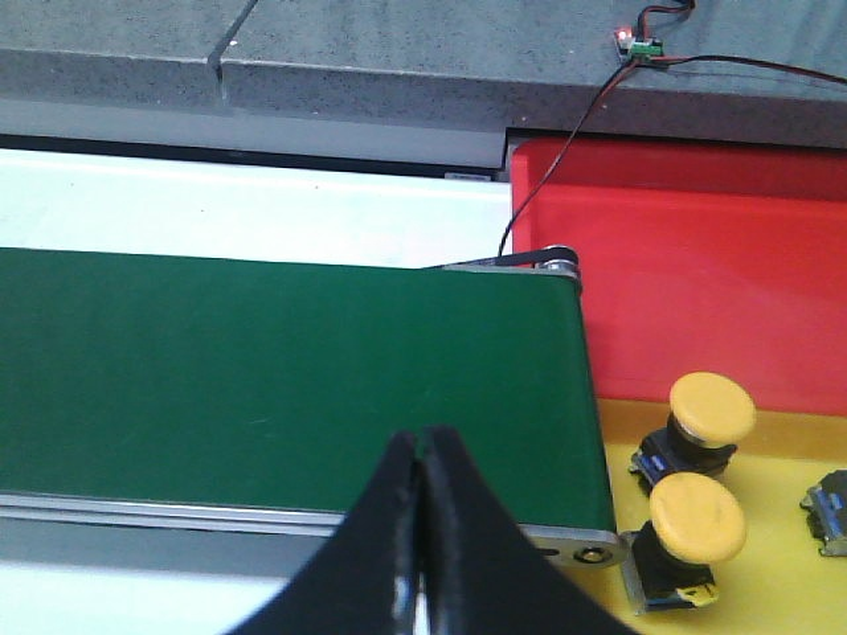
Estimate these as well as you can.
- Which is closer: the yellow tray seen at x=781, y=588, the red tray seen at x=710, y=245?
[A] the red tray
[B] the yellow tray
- [B]
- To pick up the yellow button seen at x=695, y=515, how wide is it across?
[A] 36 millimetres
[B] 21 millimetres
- [A]
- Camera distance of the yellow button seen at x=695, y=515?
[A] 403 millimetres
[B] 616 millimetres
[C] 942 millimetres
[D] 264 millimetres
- [D]
